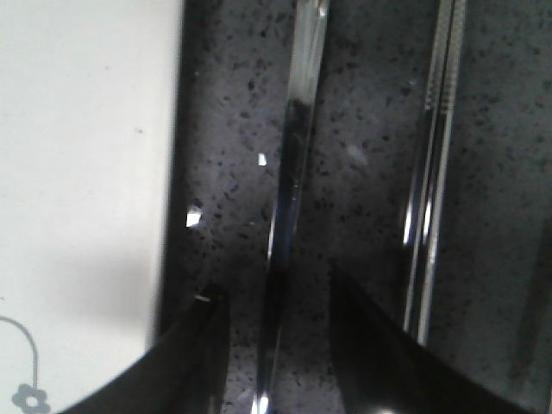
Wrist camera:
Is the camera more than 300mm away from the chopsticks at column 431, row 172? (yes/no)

No.

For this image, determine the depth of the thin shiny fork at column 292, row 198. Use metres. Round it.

0.13m.

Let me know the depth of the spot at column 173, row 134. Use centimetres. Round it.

12cm.

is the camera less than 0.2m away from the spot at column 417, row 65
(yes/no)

Yes.

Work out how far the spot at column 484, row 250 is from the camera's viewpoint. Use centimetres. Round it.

13cm.

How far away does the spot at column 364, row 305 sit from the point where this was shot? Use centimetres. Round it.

10cm.

